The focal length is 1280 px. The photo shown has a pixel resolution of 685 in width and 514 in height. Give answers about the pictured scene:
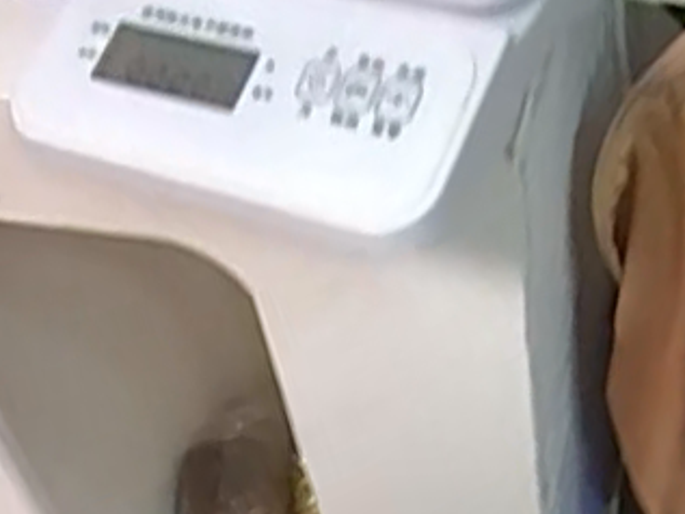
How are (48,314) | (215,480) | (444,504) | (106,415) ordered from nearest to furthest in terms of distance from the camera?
(444,504) < (48,314) < (106,415) < (215,480)

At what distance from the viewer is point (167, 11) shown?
43.3cm

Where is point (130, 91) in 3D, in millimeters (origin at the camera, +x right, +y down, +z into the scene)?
(-68, -53, 425)

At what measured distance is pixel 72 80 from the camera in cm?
43.6

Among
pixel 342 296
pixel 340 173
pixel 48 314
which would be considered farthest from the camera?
pixel 48 314

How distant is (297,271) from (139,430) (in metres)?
0.391

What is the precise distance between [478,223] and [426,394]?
12.8 cm

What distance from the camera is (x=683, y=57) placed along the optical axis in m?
0.456

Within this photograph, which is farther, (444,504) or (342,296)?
(444,504)

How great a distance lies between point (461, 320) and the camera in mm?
477

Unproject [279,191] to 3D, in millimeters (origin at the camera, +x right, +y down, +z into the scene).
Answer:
(-19, -20, 394)

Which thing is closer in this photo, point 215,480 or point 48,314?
point 48,314

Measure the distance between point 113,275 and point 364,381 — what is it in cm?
24.1

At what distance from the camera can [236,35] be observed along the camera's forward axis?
0.421 m

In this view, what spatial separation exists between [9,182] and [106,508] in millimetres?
402

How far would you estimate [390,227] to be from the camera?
0.376m

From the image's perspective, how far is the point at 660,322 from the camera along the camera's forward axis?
53.1 cm

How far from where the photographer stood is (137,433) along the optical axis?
2.748ft

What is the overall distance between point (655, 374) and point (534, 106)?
169 millimetres

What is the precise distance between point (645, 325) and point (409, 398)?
4.10 inches

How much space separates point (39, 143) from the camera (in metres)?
0.422

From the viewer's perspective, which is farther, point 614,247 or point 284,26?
point 614,247

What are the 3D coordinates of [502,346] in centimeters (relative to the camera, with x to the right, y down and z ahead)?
(6.0, 3.4, 48.0)
